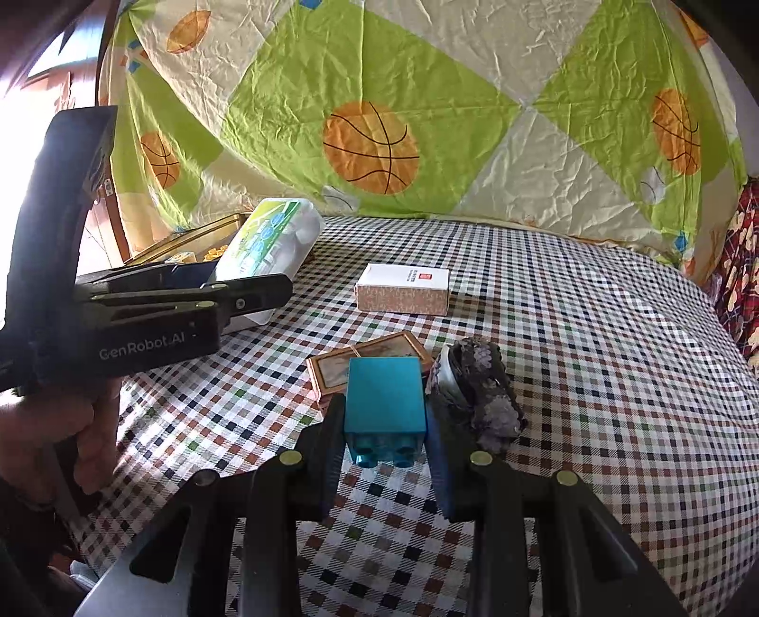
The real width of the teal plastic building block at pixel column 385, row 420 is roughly 3cm.
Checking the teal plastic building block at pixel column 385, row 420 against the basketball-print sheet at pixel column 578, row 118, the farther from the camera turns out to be the basketball-print sheet.
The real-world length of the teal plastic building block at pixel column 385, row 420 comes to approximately 5cm.
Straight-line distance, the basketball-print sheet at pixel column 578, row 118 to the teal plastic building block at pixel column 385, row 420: 48cm.
